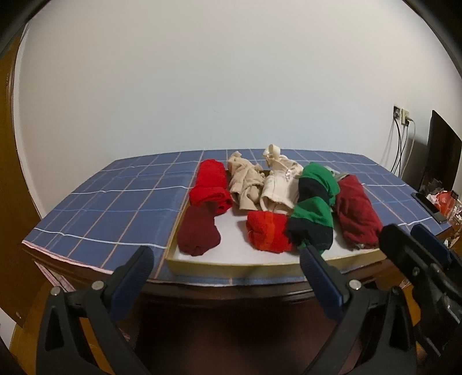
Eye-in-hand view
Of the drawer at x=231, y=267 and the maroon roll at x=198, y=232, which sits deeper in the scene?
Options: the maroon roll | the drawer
the maroon roll
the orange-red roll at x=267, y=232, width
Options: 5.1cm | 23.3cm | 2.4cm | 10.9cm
5.1cm
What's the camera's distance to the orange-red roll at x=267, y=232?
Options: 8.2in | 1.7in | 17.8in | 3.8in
8.2in
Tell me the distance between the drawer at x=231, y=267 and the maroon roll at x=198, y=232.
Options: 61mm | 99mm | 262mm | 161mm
61mm
